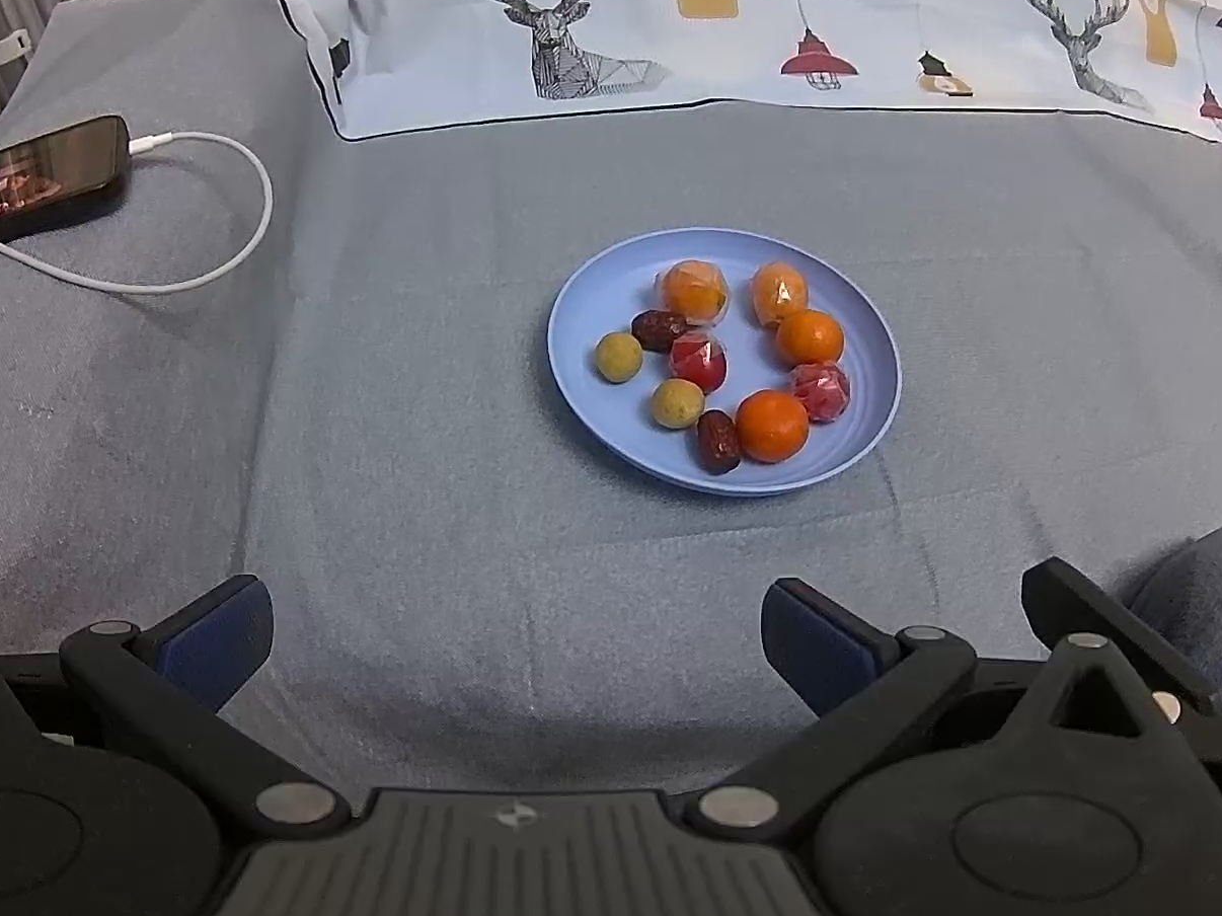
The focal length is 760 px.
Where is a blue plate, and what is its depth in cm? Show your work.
Position in the image: (614, 285)
Endpoints: (548, 325), (899, 397)
Span in the image = sqrt((899 - 548)^2 + (397 - 325)^2) = 358 px
Physical span ≈ 19.8 cm
Distance = focal length * physical span / span in the image = 760 * 19.8 / 358 = 42.0 cm
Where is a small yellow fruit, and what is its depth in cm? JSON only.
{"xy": [620, 354], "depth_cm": 40.3}
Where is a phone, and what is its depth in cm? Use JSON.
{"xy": [68, 175], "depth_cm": 29.4}
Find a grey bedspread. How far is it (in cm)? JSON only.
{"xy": [12, 454], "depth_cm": 22.7}
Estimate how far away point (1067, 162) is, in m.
0.536
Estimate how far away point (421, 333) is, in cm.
44.9
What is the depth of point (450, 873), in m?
0.052
